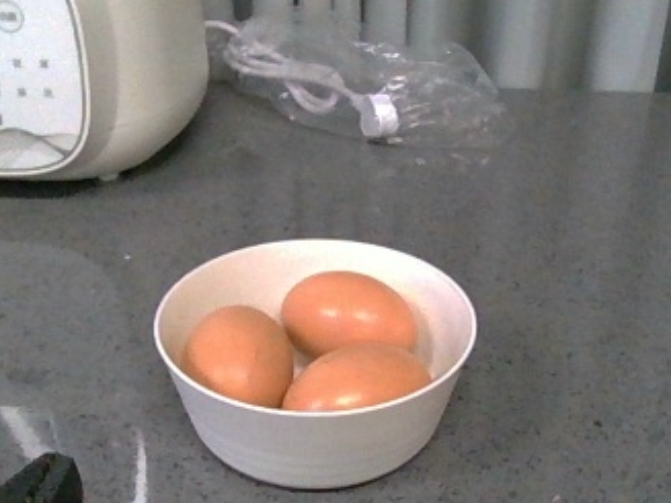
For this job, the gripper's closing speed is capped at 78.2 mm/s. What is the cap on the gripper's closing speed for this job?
The closing speed is capped at 78.2 mm/s.
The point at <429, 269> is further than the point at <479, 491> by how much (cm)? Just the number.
4.6
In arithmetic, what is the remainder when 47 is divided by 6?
A remainder of five
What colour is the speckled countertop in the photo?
The countertop is dark grey.
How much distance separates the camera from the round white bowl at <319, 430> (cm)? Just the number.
25.8
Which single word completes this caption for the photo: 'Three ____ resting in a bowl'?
Eggs
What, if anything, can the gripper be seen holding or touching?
The gripper is not visibly holding or touching anything.
